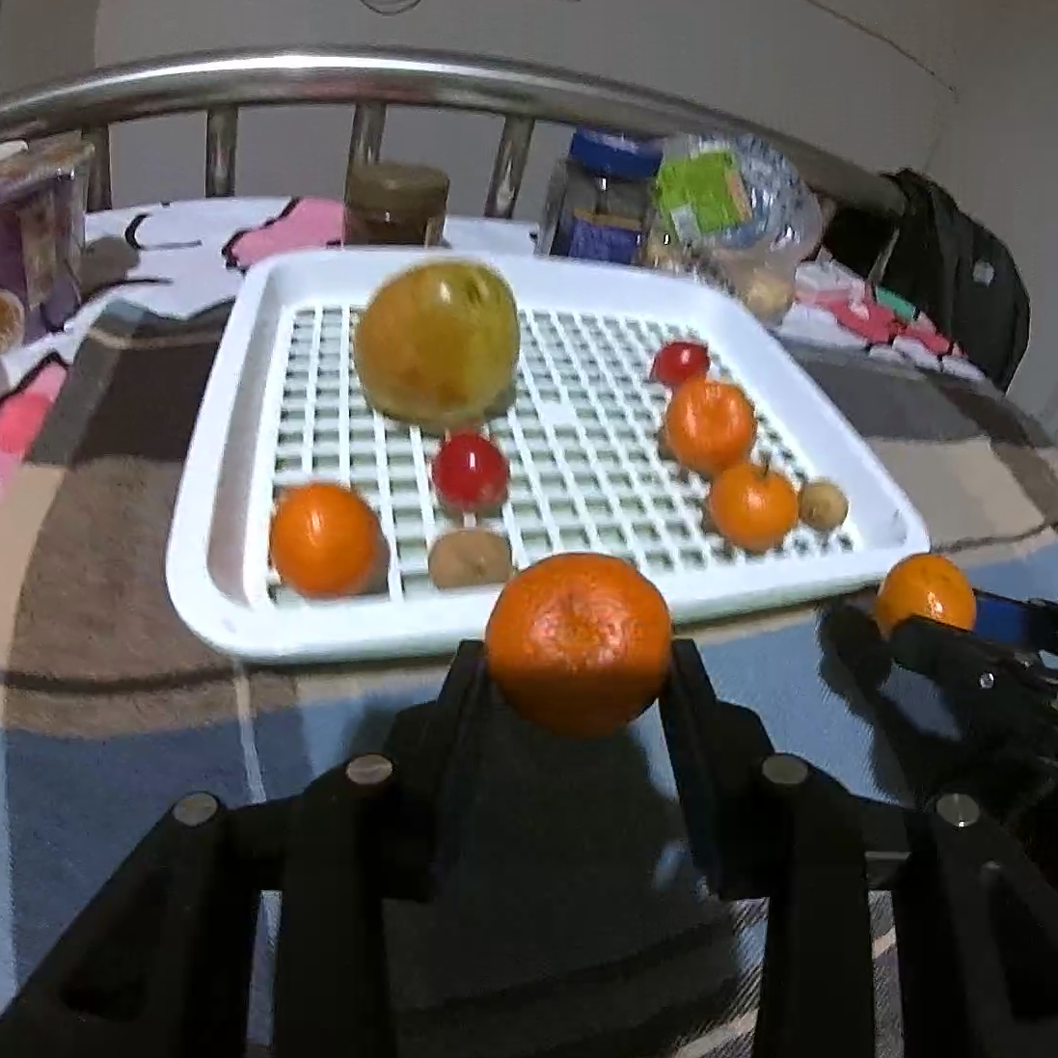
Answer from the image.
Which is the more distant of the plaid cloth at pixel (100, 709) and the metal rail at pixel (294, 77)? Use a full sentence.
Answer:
Checking the plaid cloth at pixel (100, 709) against the metal rail at pixel (294, 77), the farther from the camera turns out to be the metal rail.
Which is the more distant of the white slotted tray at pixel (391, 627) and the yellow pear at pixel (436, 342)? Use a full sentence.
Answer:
Checking the white slotted tray at pixel (391, 627) against the yellow pear at pixel (436, 342), the farther from the camera turns out to be the yellow pear.
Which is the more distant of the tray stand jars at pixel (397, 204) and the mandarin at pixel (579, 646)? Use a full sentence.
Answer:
Checking the tray stand jars at pixel (397, 204) against the mandarin at pixel (579, 646), the farther from the camera turns out to be the tray stand jars.
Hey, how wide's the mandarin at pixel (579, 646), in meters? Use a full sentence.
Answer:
Side to side, the width of the mandarin at pixel (579, 646) is about 0.035 m.
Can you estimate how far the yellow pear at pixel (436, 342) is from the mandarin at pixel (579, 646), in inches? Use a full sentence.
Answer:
The segment joining the mandarin at pixel (579, 646) and the yellow pear at pixel (436, 342) has a length of 5.8 in.
